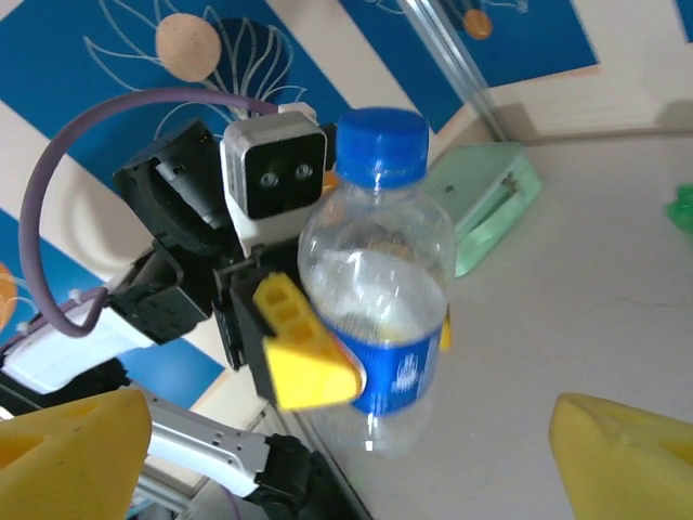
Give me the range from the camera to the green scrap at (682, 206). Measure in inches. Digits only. 19
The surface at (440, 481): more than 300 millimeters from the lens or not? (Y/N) Y
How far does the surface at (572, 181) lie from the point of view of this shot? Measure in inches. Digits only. 29
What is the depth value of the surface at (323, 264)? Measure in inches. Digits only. 6
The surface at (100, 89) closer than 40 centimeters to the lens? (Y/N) N
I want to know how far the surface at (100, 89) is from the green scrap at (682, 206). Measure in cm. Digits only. 82
